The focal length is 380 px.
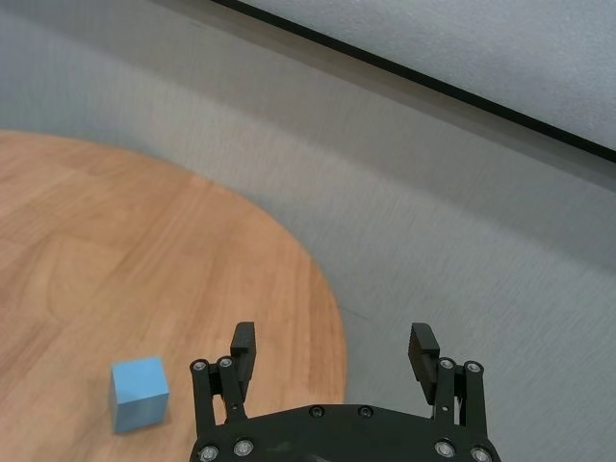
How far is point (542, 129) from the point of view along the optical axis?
43.5 cm

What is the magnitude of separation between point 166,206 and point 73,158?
0.509 feet

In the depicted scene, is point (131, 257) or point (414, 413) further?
point (414, 413)

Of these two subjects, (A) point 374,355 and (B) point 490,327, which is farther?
(A) point 374,355

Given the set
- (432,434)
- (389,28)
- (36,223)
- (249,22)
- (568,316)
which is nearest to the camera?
(432,434)

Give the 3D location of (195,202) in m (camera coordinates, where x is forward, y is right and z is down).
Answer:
(0.518, -0.153, -0.042)

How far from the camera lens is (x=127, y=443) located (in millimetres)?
233

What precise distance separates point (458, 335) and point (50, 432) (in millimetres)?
530

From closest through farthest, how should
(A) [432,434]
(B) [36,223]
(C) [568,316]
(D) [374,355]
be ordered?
(A) [432,434] < (B) [36,223] < (C) [568,316] < (D) [374,355]

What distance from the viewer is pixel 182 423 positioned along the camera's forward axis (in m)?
0.254

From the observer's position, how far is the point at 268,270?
439 millimetres

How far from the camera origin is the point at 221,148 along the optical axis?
569 millimetres

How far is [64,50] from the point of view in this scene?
57.4cm

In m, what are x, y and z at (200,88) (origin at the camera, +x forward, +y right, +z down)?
(0.541, -0.154, -0.208)

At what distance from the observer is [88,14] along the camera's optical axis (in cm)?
54.2

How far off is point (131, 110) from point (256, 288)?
37.8 cm

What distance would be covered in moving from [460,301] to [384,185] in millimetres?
210

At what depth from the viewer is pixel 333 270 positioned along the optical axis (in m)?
0.599

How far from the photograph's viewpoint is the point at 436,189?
509 mm

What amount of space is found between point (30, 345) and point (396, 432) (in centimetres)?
27.6

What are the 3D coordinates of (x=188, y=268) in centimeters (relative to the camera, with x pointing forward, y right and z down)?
(39.5, -12.5, 3.6)

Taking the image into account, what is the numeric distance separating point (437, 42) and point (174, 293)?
15.49 inches

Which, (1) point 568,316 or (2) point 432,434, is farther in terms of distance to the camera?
(1) point 568,316
